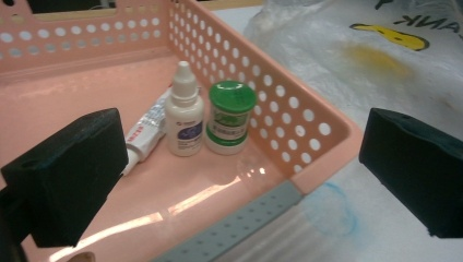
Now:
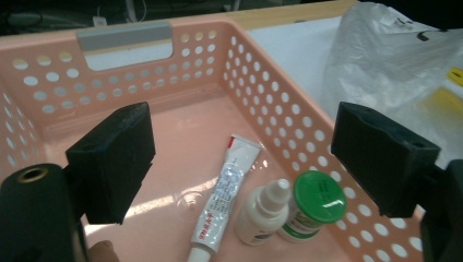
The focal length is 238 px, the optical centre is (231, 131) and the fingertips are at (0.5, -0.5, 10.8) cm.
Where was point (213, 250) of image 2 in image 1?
[140, 151]
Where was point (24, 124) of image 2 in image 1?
out of view
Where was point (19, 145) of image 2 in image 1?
out of view
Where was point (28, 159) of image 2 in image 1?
out of view
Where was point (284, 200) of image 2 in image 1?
[189, 79]
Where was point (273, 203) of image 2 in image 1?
[180, 85]
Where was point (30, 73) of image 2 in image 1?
out of view
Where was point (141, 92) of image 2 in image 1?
[90, 48]
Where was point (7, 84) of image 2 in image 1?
out of view
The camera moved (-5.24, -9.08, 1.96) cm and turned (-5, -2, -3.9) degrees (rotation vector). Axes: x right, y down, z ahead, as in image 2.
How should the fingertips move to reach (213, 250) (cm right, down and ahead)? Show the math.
Same point in image 1: (140, 151)
Lens distortion: small
With the camera's turn undone = (140, 151) rotated by (5, 2, 3.9) degrees = (149, 124)
Disparity in y = 124 - 250 = -126 px
Pixels from centre = 124 - 131 = -7 px
Depth = (focal length * move down - pixels from centre * move ahead) / disparity = (238 * (-9.08) - (-7) * 1.96) / (-126) = (-2161.04 - (-13.72)) / (-126) = -2147.32 / (-126) = 17.0 cm
Right of the camera = (x - centre x) * depth / focal length = (213 - 231) * 17.0 / 238 = -1.3 cm
Down from the camera = (y - centre y) * depth / focal length = (250 - 131) * 17.0 / 238 = 8.5 cm
Offset = (right, down, depth) - fingertips = (-1.3, 8.5, 17.0) - (0.5, -0.5, 10.8) = (-1.8, 9.0, 6.2) cm
Is that point where the fingertips would close? no
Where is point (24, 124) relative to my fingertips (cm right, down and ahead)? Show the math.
Same point in image 1: out of view, so can't triangulate
Estimated depth ~ 19.4 cm
Right of the camera ~ -17.1 cm
Down from the camera ~ -0.5 cm
Offset = (right, down, depth) - fingertips = (-17.1, -0.5, 19.4) - (0.5, -0.5, 10.8) = (-17.6, 0.0, 8.6) cm
Is that point where the fingertips would close? no
